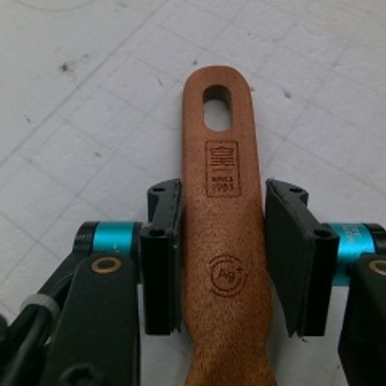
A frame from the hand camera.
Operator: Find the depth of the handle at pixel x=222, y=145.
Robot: about 0.100 m
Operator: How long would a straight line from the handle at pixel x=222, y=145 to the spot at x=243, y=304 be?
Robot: about 0.044 m
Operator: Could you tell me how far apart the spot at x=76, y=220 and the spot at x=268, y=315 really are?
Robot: about 0.066 m
